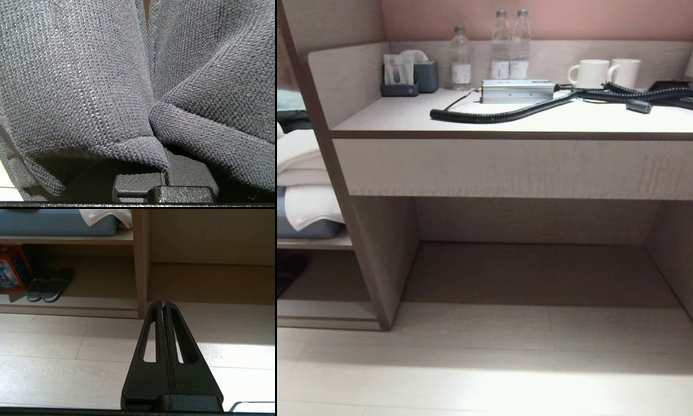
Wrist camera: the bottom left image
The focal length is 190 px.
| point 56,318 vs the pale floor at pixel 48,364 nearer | pale floor at pixel 48,364 |
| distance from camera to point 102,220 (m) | 0.658 |
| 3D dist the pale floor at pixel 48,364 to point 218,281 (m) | 1.044 |
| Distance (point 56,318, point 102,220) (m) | 0.587 |
